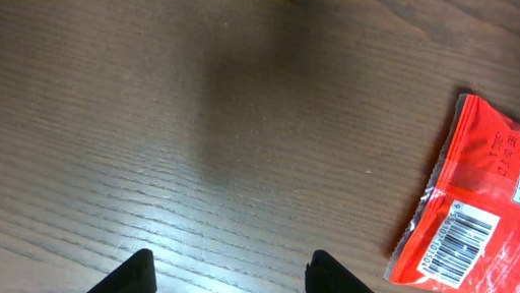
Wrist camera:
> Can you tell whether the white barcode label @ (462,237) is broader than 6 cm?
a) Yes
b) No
b) No
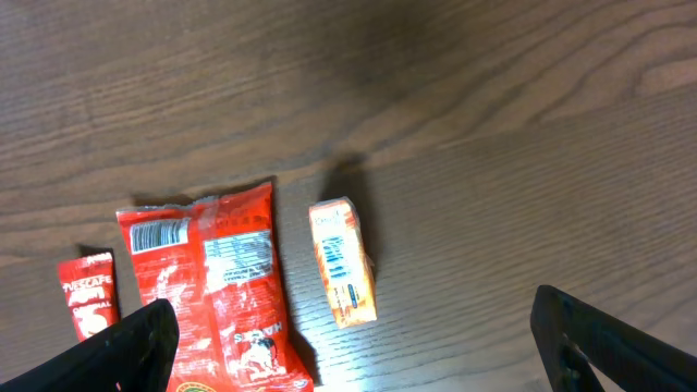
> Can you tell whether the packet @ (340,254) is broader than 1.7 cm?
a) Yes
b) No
a) Yes
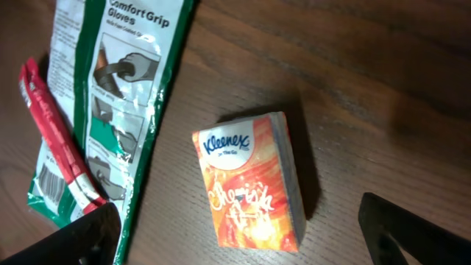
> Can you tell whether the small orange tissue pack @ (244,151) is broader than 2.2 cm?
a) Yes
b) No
a) Yes
